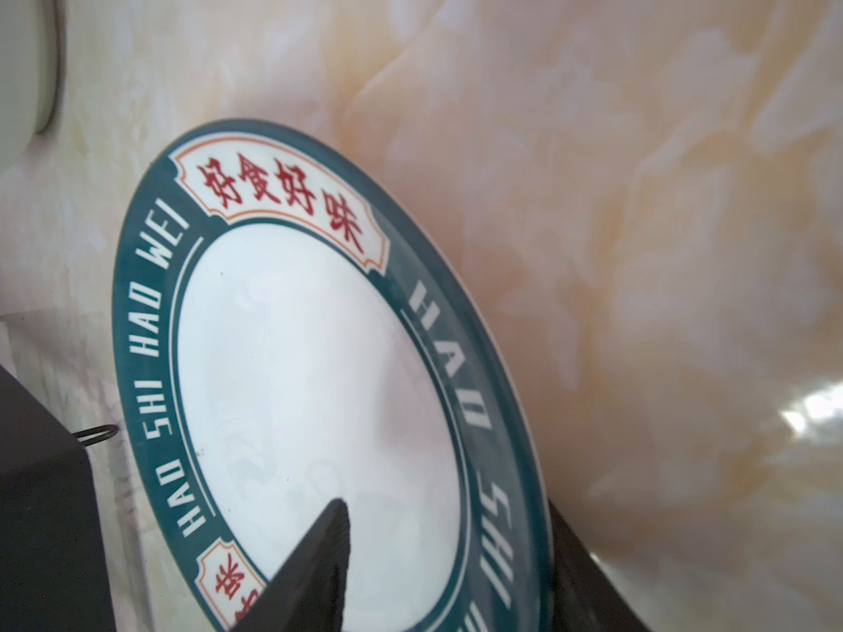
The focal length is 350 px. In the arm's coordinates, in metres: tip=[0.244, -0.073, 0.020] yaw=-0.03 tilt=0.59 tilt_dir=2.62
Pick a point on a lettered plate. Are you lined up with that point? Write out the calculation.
Lettered plate: at (314, 380)
Where the gripper would land: (445, 508)
Error right in the image ≈ -0.052 m
Error up in the image ≈ 0.024 m
Image right, in the arm's axes = (cos(yaw), sin(yaw)) = (cos(-0.03), sin(-0.03)) = (1.000, -0.030)
Image up, in the arm's axes = (-sin(yaw), cos(yaw)) = (0.030, 1.000)
Move = error right × image right + error up × image up = -0.052 × (1.000, -0.030) + 0.024 × (0.030, 1.000) = (-0.051, 0.026) m
Target = tip + move = (0.244, -0.073) + (-0.051, 0.026) = (0.193, -0.047) m
Distance to move = √((-0.051)² + 0.026²) = 0.057 m
Lined up (within 0.02 m)? 0.057 ≥ 0.02, so no
